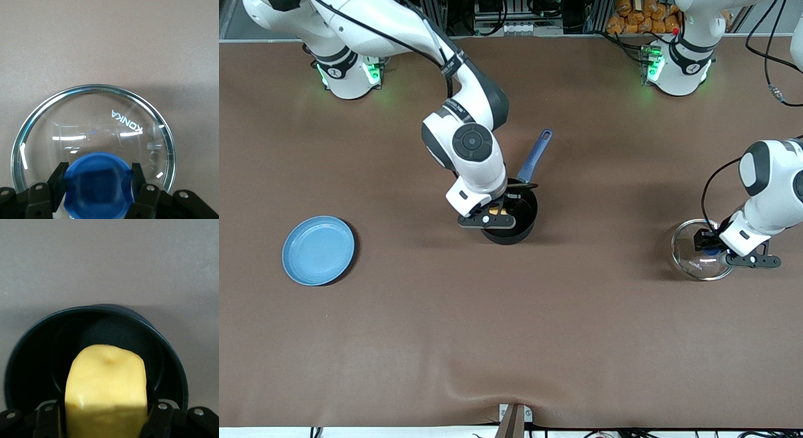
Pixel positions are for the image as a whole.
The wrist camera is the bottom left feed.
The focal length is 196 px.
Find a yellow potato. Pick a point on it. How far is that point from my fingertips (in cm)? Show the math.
Where the fingertips would meet: at (110, 388), depth ~ 16.4 cm
Yellow potato: at (106, 390), depth ~ 11.2 cm
Forward = object depth - fingertip depth = 11.2 - 16.4 = -5.2 cm
Right of the fingertips ~ 0.1 cm
Down from the fingertips ~ -1.8 cm
Total distance = sqrt(forward**2 + right**2 + down**2) = sqrt((-5.2)**2 + 0.1**2 + (-1.8)**2) = 5.5 cm
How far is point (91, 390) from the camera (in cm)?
11.2
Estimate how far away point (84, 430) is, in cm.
10.9
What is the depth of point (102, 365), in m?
0.122
